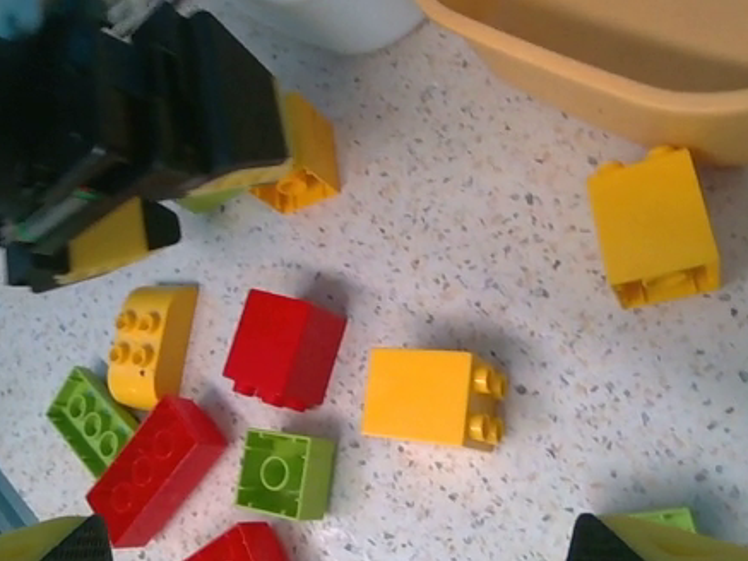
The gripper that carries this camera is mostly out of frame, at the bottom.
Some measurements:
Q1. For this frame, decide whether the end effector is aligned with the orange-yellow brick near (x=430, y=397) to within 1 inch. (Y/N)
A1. N.

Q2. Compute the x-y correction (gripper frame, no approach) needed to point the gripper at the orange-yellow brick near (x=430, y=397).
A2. Right: 32 millimeters and down: 58 millimeters.

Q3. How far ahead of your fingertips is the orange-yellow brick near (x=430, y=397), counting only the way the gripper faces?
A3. 121 millimeters.

